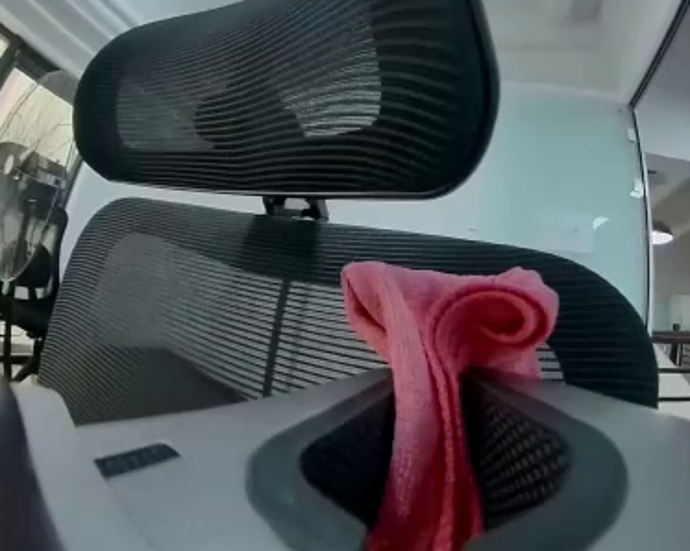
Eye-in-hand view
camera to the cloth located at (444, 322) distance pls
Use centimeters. ~9.5 centimeters
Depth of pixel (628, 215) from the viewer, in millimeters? ~869 millimeters
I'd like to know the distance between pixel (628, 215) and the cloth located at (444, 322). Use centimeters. ~156.8 centimeters
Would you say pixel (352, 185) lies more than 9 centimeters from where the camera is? yes
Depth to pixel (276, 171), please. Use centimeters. ~16.3 centimeters
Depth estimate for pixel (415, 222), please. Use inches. ~57.1 inches
